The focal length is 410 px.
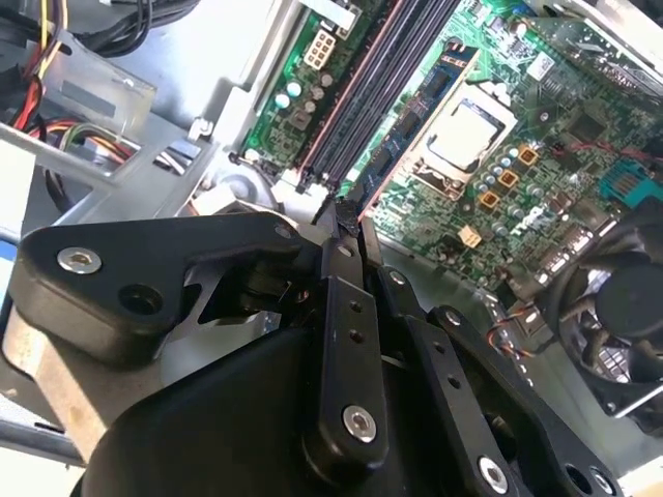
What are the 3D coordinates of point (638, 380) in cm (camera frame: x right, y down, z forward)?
(15.0, 6.5, 19.8)

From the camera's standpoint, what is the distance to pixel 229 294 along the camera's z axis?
106 millimetres

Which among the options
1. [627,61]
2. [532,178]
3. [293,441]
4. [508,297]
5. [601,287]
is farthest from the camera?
[508,297]

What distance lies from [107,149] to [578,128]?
0.31 meters

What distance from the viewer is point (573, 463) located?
7.8 centimetres

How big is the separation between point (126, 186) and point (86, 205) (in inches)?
1.08

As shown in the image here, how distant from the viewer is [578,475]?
0.250 feet

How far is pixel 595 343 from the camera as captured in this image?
0.23 m

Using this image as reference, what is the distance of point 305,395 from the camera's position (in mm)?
72

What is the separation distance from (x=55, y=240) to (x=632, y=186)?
1.023 feet

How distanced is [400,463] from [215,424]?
0.03 metres

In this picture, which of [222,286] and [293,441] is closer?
[293,441]

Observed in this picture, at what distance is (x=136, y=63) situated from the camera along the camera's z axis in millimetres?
256

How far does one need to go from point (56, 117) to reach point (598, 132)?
335 mm

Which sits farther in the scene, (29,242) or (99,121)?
(99,121)

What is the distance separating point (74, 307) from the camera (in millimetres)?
63

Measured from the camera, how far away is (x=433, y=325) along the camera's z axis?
0.10 metres

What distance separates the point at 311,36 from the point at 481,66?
0.10 metres

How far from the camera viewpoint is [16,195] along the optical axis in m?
0.13

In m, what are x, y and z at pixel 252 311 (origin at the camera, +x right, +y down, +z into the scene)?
(-0.021, 0.017, 0.108)

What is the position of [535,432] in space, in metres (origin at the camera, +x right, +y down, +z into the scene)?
(0.042, 0.038, 0.083)

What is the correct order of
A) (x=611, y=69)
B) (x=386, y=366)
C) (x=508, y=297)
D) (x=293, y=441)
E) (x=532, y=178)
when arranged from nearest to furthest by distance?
(x=293, y=441)
(x=386, y=366)
(x=611, y=69)
(x=532, y=178)
(x=508, y=297)

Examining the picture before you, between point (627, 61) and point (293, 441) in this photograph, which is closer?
point (293, 441)
